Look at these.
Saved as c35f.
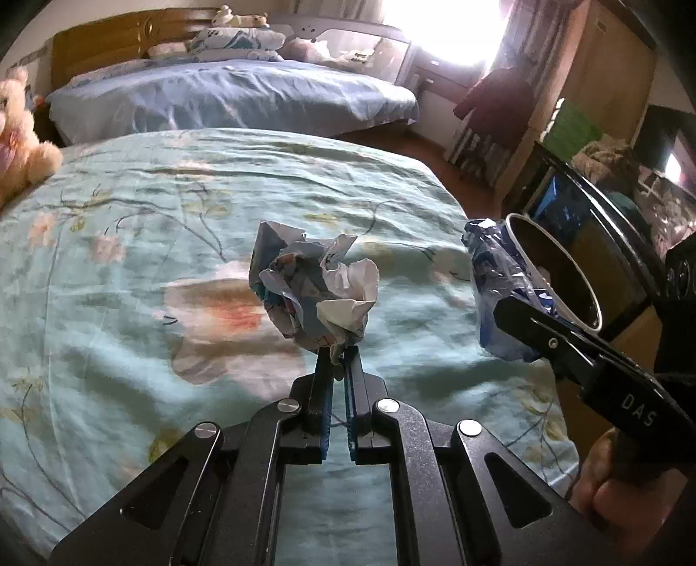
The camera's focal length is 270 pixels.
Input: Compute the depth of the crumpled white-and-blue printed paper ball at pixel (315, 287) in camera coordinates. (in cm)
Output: 10.2 cm.
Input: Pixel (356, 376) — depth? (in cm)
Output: 9.3 cm.
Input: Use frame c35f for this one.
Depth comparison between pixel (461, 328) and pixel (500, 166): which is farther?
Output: Pixel (500, 166).
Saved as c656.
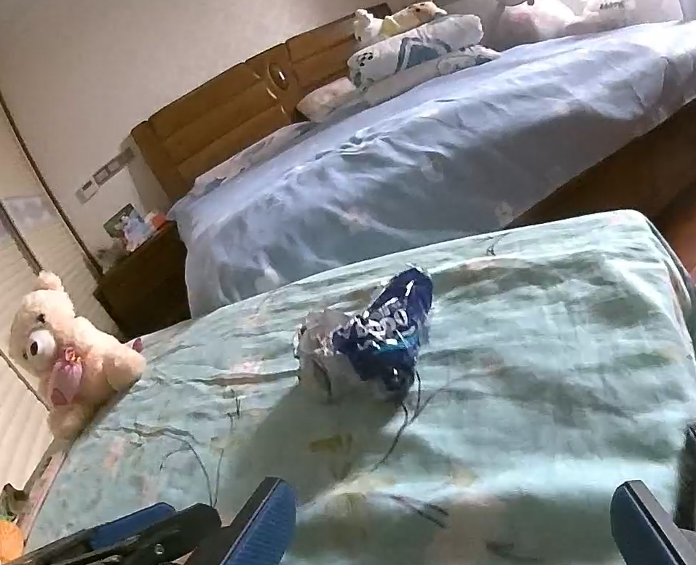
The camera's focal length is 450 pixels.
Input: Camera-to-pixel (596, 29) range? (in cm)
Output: 146.7 cm.
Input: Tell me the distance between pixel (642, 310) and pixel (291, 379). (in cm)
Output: 25.1 cm.
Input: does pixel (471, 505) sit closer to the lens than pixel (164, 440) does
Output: Yes.
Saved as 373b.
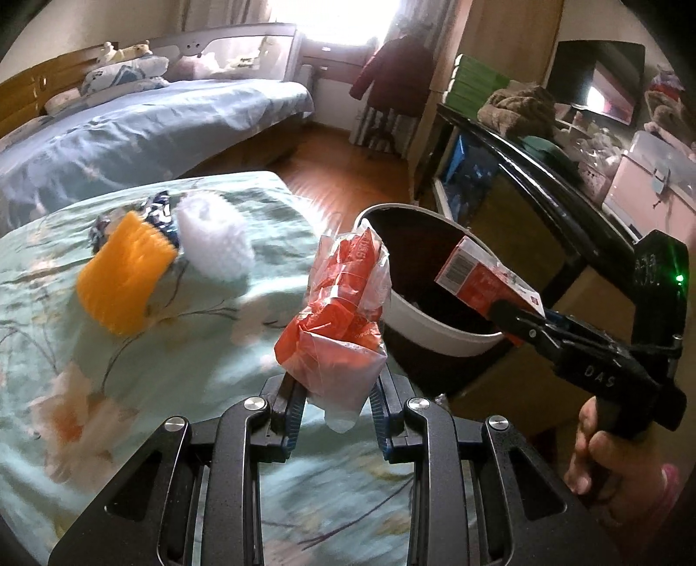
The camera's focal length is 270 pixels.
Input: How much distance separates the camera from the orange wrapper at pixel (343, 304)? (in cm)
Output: 9.4 cm.
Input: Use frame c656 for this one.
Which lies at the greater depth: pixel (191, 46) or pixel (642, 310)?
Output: Pixel (191, 46).
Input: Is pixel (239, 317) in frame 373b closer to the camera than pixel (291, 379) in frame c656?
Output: Yes.
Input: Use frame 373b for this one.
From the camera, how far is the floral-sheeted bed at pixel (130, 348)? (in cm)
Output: 15.1 cm.
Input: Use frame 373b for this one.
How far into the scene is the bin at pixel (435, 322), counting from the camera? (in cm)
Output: 18.6 cm.
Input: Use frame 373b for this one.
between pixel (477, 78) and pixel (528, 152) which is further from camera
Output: Pixel (477, 78).
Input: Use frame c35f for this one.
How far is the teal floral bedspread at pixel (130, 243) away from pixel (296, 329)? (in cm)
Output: 16.0 cm.
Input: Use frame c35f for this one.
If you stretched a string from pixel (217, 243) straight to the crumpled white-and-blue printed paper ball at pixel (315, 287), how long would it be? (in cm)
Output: 11.7 cm.
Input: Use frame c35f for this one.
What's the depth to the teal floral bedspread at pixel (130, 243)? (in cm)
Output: 16.0 cm.
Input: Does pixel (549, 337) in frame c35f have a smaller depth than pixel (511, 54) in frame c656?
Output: Yes.
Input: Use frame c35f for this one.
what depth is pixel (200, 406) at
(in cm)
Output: 11.0 cm.
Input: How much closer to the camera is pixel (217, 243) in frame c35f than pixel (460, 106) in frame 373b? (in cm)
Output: 87.4 cm.
